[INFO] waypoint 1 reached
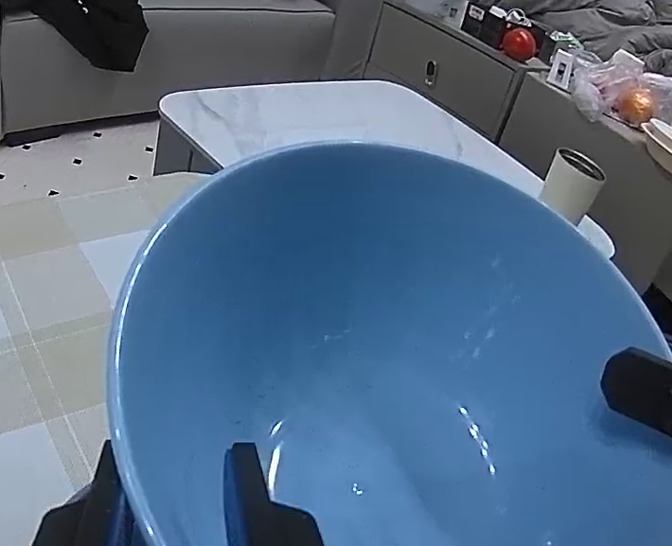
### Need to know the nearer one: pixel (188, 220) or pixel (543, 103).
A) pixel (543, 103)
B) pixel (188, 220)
B)

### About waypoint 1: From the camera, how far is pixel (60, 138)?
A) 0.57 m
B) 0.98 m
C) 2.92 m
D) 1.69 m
D)

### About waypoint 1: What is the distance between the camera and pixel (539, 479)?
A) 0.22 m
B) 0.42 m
A)

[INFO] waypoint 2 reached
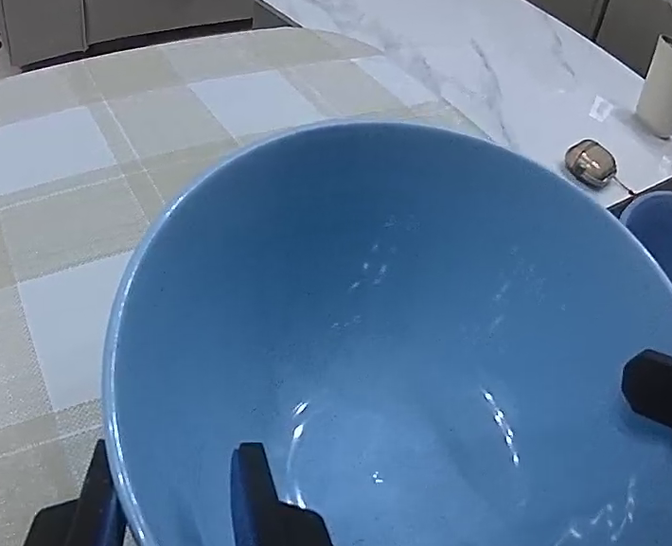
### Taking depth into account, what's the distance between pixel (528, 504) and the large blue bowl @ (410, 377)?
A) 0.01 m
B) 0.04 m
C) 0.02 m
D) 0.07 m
D)

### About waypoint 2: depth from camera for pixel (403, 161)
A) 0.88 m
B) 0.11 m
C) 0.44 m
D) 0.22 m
D)

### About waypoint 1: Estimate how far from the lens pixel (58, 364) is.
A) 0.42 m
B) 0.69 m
A)

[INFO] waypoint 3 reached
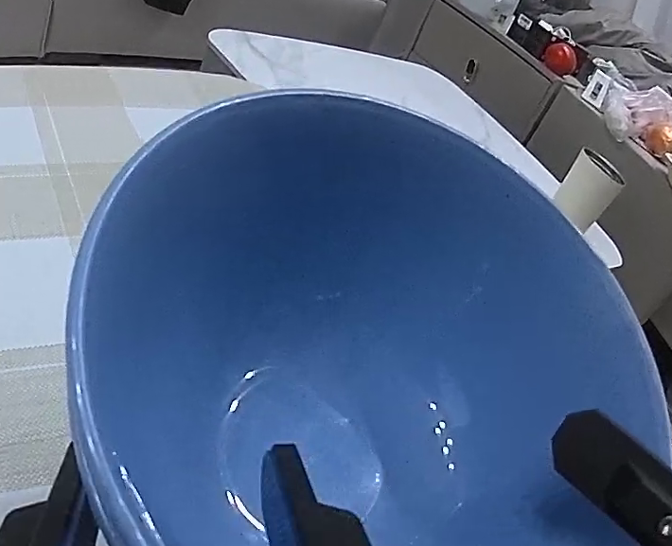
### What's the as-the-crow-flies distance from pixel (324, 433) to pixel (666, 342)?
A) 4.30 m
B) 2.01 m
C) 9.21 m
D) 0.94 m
B)

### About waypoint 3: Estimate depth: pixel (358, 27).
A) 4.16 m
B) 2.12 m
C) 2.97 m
B)

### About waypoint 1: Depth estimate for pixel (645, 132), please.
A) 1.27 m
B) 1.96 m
A)

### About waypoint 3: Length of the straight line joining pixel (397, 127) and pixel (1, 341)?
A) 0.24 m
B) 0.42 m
A)

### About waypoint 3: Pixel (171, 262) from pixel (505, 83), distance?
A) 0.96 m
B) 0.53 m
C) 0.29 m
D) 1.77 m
D)

